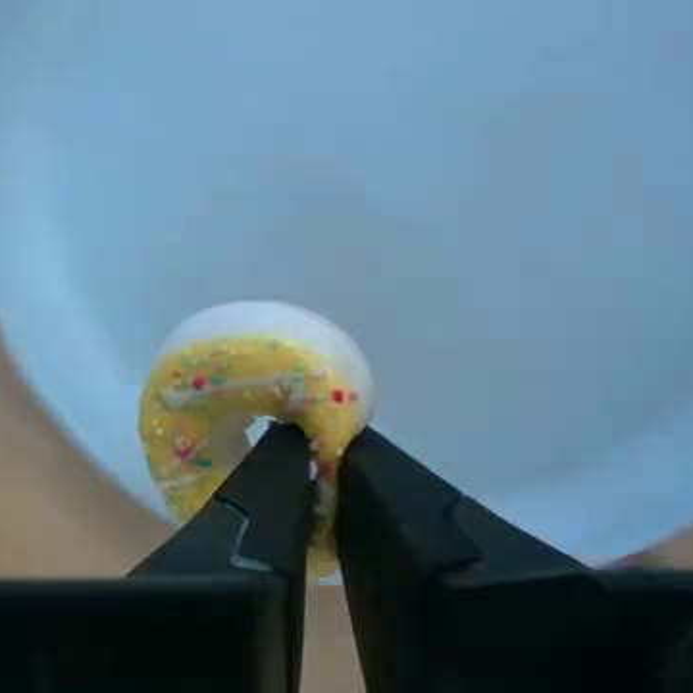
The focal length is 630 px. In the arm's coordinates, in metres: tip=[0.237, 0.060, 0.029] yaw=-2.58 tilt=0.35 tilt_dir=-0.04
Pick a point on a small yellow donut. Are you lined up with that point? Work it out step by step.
Small yellow donut: at (251, 414)
Where the gripper would land: (368, 393)
Gap right in the picture ≈ -0.010 m
Gap up in the picture ≈ 0.010 m (measured in the arm's xy plane; from this camera angle, the point appears below the landing spot)
Picture right, in the arm's axes = (cos(yaw), sin(yaw)) = (cos(-2.58), sin(-2.58)) = (-0.846, -0.533)
Picture up, in the arm's axes = (-sin(yaw), cos(yaw)) = (0.533, -0.846)
Move = gap right × picture right + gap up × picture up = -0.010 × (-0.846, -0.533) + 0.010 × (0.533, -0.846) = (0.014, -0.003) m
Target = tip + move = (0.237, 0.060) + (0.014, -0.003) = (0.251, 0.057) m
Distance to move = √(0.014² + (-0.003)²) = 0.014 m
Lined up (within 0.02 m)? 0.014 < 0.02, so yes
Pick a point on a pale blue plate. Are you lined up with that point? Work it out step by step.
Pale blue plate: at (466, 231)
Where the gripper would land: (368, 393)
Gap right in the picture ≈ 0.021 m
Gap up in the picture ≈ 0.039 m
Picture right, in the arm's axes = (cos(yaw), sin(yaw)) = (cos(-2.58), sin(-2.58)) = (-0.846, -0.533)
Picture up, in the arm's axes = (-sin(yaw), cos(yaw)) = (0.533, -0.846)
Move = gap right × picture right + gap up × picture up = 0.021 × (-0.846, -0.533) + 0.039 × (0.533, -0.846) = (0.003, -0.044) m
Target = tip + move = (0.237, 0.060) + (0.003, -0.044) = (0.240, 0.016) m
Distance to move = √(0.003² + (-0.044)²) = 0.044 m
Lined up (within 0.02 m)? 0.044 ≥ 0.02, so no
